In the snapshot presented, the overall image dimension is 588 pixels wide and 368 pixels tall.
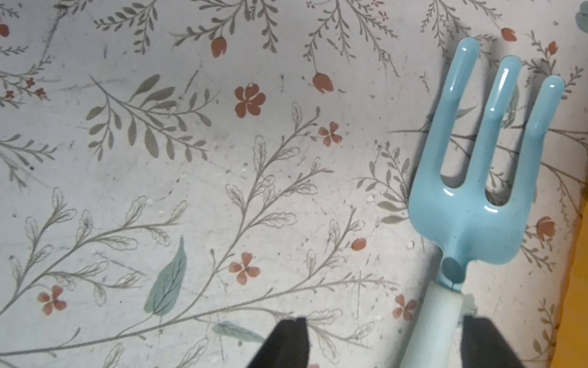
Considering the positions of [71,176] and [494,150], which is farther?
[71,176]

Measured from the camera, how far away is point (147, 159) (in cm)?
20.7

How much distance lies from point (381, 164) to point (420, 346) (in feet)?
0.276

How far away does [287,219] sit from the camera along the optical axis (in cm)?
20.1

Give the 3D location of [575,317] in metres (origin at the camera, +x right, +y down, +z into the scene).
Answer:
(0.139, 0.064, 0.170)

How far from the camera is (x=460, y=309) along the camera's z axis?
177 mm

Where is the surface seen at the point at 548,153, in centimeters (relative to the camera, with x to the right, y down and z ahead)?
(14.3, -1.4, 18.5)

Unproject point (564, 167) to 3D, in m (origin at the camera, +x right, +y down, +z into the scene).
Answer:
(0.152, -0.007, 0.184)

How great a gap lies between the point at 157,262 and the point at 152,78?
86 mm

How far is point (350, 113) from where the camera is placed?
7.72 inches

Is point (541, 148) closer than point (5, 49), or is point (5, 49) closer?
point (541, 148)

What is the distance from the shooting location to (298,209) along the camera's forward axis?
0.656 feet

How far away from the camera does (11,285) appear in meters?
0.215

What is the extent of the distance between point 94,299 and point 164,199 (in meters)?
0.052

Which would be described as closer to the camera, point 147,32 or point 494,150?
point 494,150

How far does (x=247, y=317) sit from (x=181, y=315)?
1.22 inches

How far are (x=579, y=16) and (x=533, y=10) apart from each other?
0.029m

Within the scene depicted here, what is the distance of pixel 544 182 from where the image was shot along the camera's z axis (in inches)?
7.31

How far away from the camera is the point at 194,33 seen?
204mm

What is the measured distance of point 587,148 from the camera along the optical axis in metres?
0.182

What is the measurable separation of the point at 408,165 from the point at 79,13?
7.25 inches
